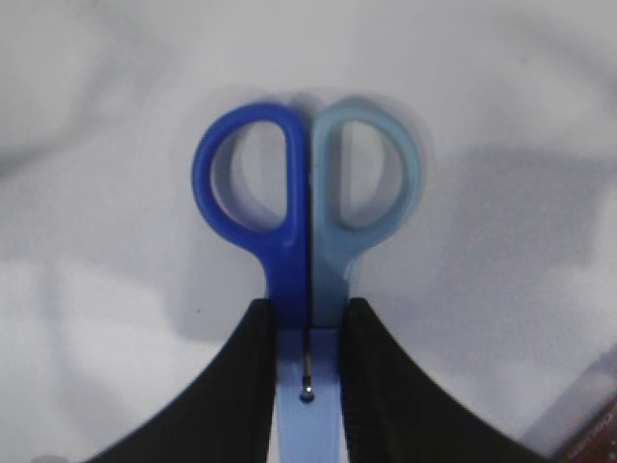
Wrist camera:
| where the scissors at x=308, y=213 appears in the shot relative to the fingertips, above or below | above |
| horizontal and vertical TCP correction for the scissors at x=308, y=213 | 0.1 centimeters to the right and 2.7 centimeters up |
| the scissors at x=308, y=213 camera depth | 11.2 centimeters |
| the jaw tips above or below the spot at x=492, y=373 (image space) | above |
